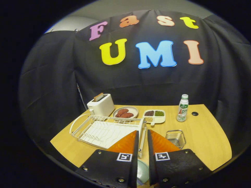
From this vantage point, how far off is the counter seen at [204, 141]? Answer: roughly 21 centimeters
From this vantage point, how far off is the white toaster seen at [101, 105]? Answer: roughly 58 centimeters
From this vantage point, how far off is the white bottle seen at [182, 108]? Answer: roughly 39 centimeters
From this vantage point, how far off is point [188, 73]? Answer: roughly 59 centimeters
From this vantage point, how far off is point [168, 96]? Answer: roughly 73 centimeters
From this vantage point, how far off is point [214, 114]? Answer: roughly 49 centimeters
